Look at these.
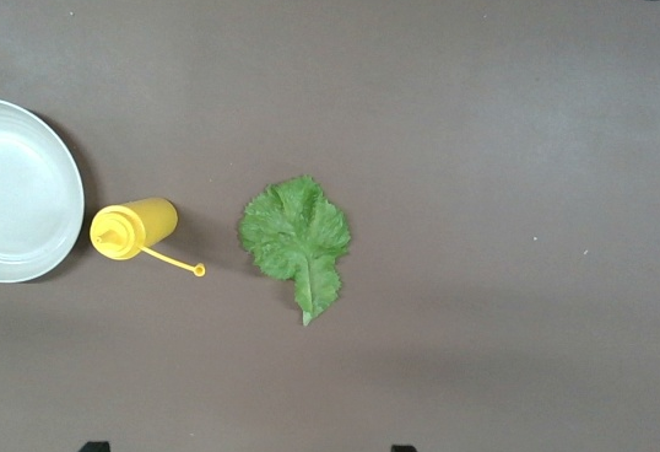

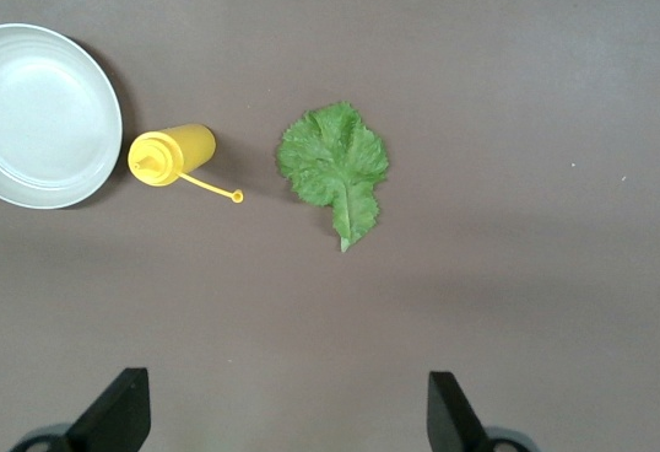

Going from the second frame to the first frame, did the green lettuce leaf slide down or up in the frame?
Down.
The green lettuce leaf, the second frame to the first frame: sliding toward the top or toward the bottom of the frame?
Toward the bottom.
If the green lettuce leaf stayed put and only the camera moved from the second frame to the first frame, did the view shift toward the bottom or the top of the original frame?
The top.
